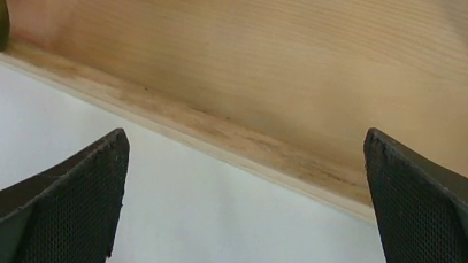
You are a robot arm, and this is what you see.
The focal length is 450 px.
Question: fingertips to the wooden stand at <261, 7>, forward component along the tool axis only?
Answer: Approx. 18.7 centimetres

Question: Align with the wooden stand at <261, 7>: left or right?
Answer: Right

